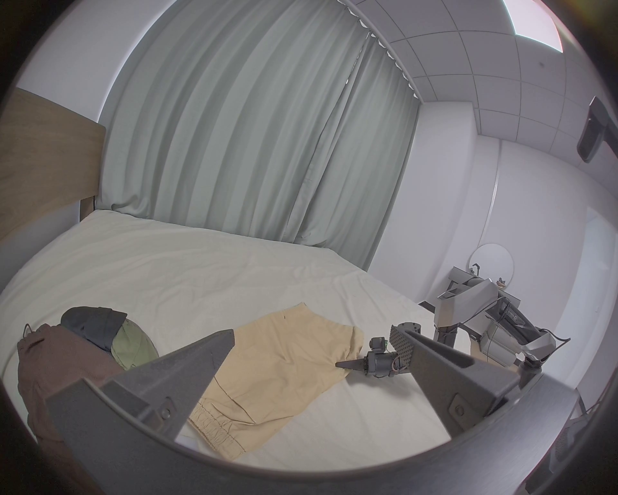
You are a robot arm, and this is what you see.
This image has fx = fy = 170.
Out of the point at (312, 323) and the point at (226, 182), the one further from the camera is the point at (226, 182).
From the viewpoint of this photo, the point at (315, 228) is 61.4 inches away.
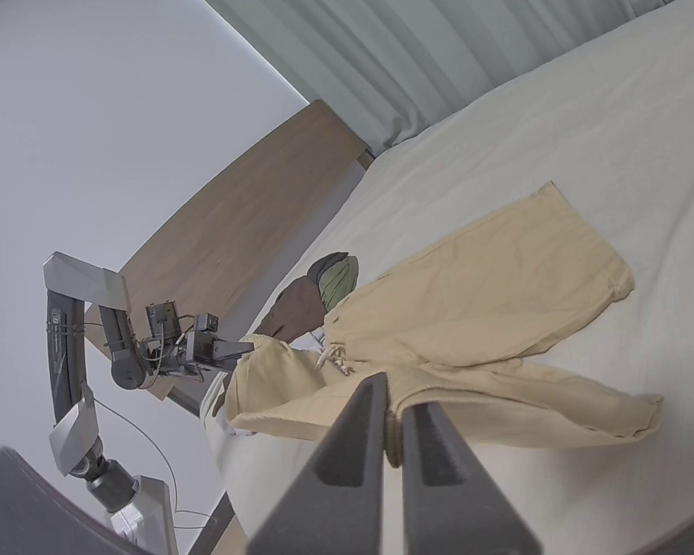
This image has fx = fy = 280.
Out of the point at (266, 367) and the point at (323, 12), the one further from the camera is the point at (323, 12).
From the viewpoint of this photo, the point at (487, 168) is 20.5 inches away.
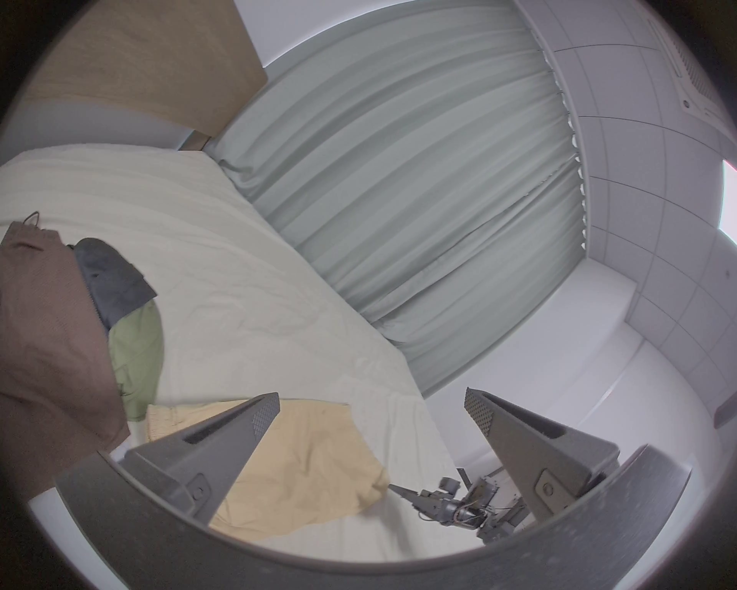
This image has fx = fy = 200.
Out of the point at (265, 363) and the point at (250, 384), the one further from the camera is the point at (265, 363).
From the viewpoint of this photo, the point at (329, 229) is 43.0 inches away.
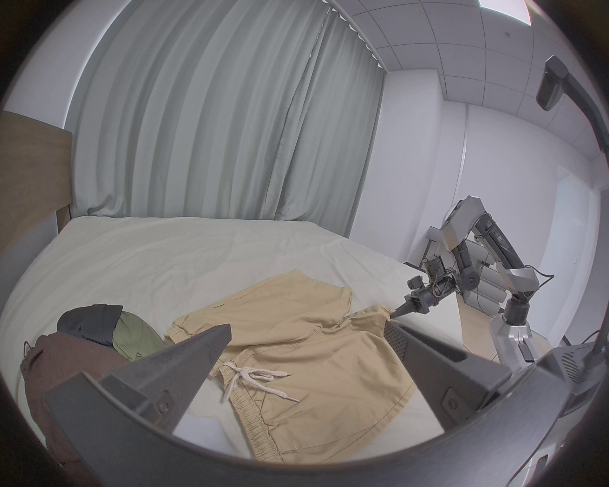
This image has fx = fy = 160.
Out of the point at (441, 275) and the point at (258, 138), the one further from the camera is the point at (258, 138).
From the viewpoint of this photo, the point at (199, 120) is 30.0 inches away.
